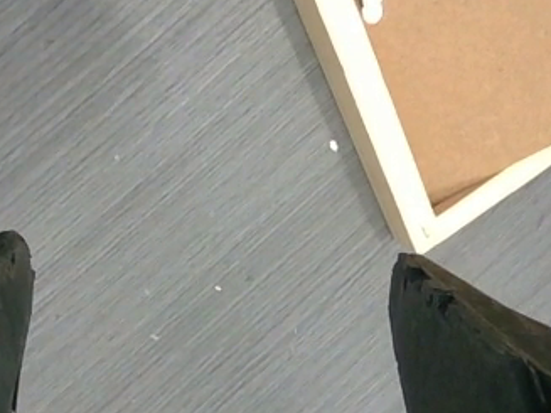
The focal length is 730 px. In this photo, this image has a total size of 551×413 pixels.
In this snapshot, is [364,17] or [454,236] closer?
[364,17]

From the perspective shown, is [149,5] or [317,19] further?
[317,19]

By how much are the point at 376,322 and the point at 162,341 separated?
0.371 ft

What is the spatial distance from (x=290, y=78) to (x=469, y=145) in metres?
0.096

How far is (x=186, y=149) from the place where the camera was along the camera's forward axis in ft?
0.967

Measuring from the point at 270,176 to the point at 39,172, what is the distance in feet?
0.322

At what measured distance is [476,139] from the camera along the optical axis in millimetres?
344

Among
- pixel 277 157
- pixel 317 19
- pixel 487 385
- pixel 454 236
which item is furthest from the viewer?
pixel 454 236

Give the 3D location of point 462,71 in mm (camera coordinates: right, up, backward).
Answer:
(82, 60, -325)

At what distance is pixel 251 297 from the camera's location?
336mm

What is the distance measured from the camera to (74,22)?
25.7 cm

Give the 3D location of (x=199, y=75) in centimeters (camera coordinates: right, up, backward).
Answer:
(-3.0, 5.2, -28.5)

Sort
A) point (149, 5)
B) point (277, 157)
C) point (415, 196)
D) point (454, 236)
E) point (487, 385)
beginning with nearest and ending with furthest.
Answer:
point (487, 385) → point (149, 5) → point (277, 157) → point (415, 196) → point (454, 236)

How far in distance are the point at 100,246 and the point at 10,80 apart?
7.7 cm

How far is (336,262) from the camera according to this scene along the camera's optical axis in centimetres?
34.9

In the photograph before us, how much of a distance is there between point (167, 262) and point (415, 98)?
129 millimetres

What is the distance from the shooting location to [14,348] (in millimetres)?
132

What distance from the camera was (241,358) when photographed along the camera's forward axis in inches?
13.64

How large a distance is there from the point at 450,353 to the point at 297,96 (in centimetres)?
20.7

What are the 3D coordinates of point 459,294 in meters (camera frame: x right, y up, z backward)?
(0.028, -0.013, -0.116)

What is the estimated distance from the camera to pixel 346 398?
15.17 inches

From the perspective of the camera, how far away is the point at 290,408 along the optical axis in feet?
1.218

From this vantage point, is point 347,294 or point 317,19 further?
point 347,294
